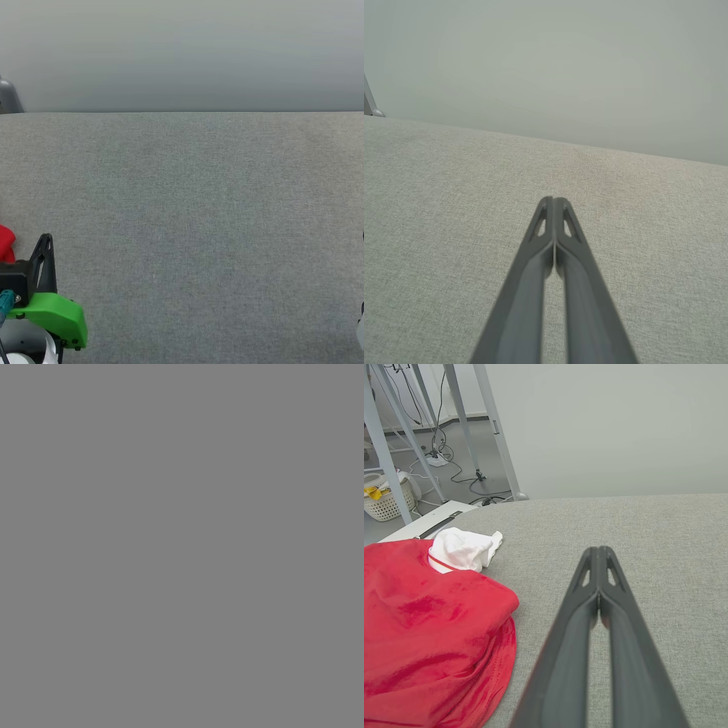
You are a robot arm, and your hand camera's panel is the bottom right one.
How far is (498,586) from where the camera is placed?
0.251m

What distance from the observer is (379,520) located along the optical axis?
121.2 cm

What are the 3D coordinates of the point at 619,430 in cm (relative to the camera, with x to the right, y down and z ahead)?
(16.4, -26.2, 53.0)

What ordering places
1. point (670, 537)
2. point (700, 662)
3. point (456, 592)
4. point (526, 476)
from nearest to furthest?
1. point (700, 662)
2. point (456, 592)
3. point (670, 537)
4. point (526, 476)

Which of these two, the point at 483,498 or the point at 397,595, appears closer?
the point at 397,595

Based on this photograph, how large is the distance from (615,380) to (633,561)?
407mm

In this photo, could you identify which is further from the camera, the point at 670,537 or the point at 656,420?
the point at 656,420

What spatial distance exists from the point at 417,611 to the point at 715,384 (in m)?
0.606

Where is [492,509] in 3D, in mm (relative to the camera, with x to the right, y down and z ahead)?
(-94, -66, 462)

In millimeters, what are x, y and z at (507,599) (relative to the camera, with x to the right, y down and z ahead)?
(-35, 49, 240)

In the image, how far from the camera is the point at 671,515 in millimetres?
332

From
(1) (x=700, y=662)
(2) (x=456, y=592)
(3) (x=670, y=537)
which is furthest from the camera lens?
(3) (x=670, y=537)

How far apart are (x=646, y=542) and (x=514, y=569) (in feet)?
0.548

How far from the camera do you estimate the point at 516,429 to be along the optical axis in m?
0.604

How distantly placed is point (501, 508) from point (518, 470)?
259mm

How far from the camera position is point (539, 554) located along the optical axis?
321 mm

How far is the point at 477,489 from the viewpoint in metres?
1.334

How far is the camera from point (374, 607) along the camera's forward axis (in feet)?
0.869

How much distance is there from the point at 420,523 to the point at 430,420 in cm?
174.6

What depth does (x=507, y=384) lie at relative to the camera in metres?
0.543

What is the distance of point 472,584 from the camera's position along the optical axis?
0.835 ft

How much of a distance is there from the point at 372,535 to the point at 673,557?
1.232 metres

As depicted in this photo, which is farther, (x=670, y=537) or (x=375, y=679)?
(x=670, y=537)
